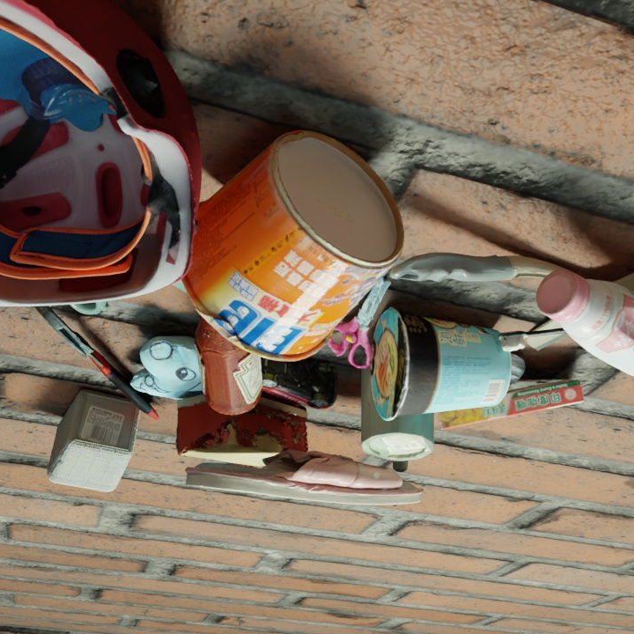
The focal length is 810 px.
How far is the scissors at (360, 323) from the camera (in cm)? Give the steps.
Edges: (384, 276), (361, 369)
Real size parallel to the image plane ≈ 9.5 cm
Size in the image = √((384 − 361)² + (369 − 276)²) = 96 px
Distance from the camera = focal length × real size / size in the image = 810 × 9.5 / 96 = 80.2 cm
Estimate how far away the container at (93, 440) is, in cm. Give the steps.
Edges: (106, 394), (83, 488)
Real size parallel to the image plane ≈ 12.2 cm
Size in the image = √((106 − 83)² + (488 − 394)²) = 97 px
Distance from the camera = focal length × real size / size in the image = 810 × 12.2 / 97 = 101.9 cm
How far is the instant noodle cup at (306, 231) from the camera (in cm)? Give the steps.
Edges: (363, 159), (215, 328)
Real size parallel to the image plane ≈ 16.8 cm
Size in the image = √((363 − 215)² + (328 − 159)²) = 225 px
Distance from the camera = focal length × real size / size in the image = 810 × 16.8 / 225 = 60.5 cm
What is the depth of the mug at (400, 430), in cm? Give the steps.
Edges: (362, 370), (402, 471)
Real size parallel to the image plane ≈ 12.1 cm
Size in the image = √((402 − 362)² + (471 − 370)²) = 109 px
Distance from the camera = focal length × real size / size in the image = 810 × 12.1 / 109 = 89.9 cm
